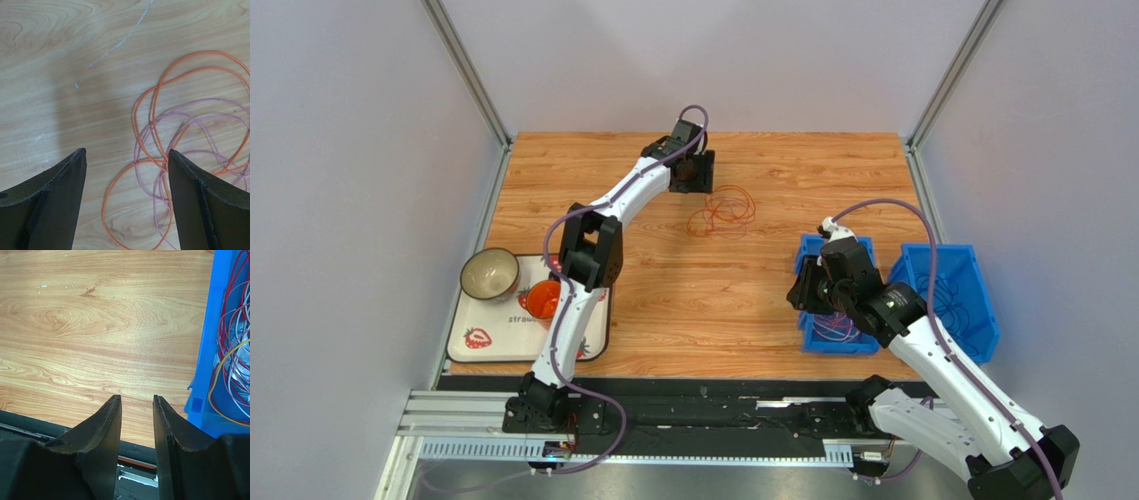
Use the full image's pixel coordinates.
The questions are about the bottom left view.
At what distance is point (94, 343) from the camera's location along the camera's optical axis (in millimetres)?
314

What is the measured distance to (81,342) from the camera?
32.1cm

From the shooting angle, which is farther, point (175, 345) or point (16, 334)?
point (16, 334)

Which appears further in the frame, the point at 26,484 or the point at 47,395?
the point at 47,395

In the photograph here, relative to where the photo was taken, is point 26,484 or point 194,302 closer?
point 26,484

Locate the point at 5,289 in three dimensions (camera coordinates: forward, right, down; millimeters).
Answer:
(355, -185, -133)

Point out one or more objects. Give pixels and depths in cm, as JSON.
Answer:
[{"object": "blue bin", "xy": [208, 328], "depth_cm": 14.9}]

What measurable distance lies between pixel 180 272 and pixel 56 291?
0.569 feet

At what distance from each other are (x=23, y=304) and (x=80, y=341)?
112 millimetres

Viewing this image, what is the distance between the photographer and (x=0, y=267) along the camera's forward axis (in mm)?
351

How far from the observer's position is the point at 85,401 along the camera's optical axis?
1.112ft

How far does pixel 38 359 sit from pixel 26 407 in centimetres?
9.1

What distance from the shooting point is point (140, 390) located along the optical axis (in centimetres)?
30.0

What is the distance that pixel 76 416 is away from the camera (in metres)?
0.351

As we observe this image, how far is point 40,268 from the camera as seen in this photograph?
1.062 ft

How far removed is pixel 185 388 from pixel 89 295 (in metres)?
0.176

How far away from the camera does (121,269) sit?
0.913 ft

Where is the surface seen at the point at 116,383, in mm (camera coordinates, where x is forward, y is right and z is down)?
(312, -12, 11)
